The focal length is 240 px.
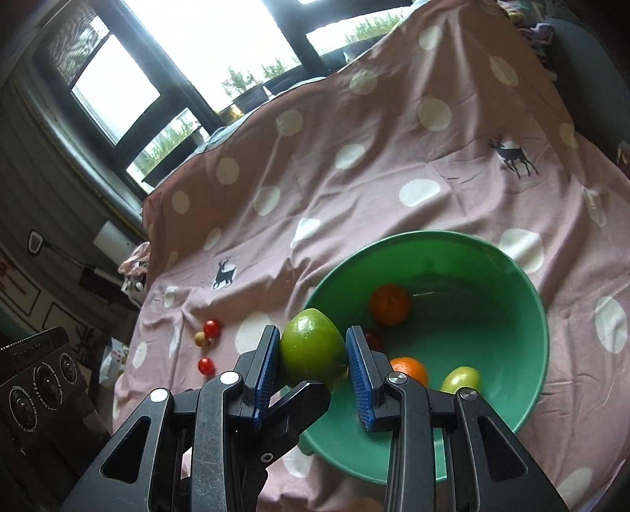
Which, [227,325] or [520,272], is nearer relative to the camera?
[520,272]

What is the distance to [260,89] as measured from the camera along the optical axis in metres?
0.997

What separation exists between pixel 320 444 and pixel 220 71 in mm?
1449

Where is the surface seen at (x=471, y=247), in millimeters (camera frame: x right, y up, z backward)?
(135, 20, -177)

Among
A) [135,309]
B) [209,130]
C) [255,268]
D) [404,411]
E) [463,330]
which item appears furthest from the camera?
[135,309]

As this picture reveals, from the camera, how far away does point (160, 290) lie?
58.9 cm

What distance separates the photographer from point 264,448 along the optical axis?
70 mm

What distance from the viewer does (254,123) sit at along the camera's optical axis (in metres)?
0.512

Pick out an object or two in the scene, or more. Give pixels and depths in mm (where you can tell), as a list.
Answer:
- yellow-green fruit [461, 380]: 153 mm
- large green fruit [309, 355]: 106 mm
- small tan fruit [201, 338]: 371 mm
- green bowl [540, 315]

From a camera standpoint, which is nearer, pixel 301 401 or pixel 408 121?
pixel 301 401

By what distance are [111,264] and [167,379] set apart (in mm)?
1255

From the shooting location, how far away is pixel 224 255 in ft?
1.713

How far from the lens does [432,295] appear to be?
0.232 m

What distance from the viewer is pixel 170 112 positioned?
34.48 inches

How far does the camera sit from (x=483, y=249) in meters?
0.168

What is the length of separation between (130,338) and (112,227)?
0.933 meters

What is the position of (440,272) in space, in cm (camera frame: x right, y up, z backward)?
(12.9, -0.2, -22.5)

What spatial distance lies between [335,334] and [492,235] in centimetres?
25.5
